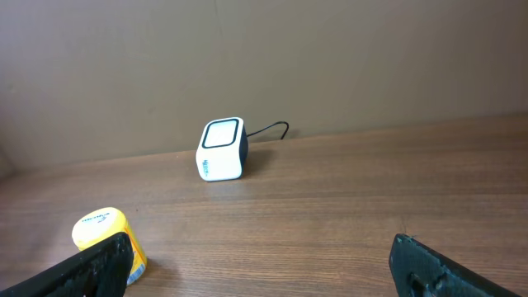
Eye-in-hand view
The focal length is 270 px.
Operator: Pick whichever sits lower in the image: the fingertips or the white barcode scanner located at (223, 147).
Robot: the fingertips
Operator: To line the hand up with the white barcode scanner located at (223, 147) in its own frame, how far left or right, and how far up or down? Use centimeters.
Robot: left: 7.7 cm; down: 14.4 cm
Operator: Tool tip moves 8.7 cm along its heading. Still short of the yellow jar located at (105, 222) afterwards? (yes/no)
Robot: yes
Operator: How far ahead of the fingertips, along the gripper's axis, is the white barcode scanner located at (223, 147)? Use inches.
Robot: ~15.8 in
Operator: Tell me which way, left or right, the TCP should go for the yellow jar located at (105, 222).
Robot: left
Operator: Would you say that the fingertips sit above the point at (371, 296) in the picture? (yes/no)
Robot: yes
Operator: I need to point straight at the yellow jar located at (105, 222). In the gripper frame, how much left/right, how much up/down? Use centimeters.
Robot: left: 19.2 cm; down: 14.7 cm
